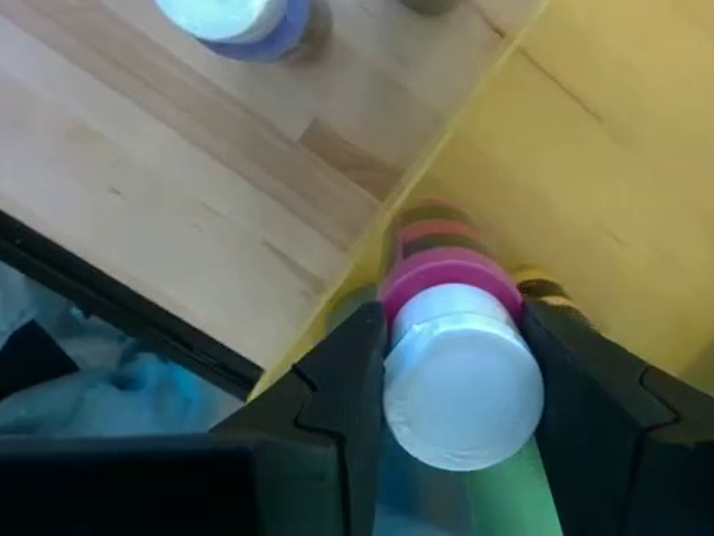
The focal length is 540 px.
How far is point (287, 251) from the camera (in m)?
0.23
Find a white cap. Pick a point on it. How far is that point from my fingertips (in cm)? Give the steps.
Where the fingertips would meet: at (466, 328), depth ≈ 10.9 cm
White cap: at (462, 402), depth ≈ 8.9 cm
Ahead = object depth − fingertip depth = 8.9 − 10.9 = -2.0 cm
Right of the fingertips ≈ -0.3 cm
Down from the fingertips ≈ 0.9 cm
Total distance = √(ahead² + right² + down²) = √((-2.0)² + (-0.3)² + 0.9²) = 2.2 cm
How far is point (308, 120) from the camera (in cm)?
21.8
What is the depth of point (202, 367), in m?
0.25
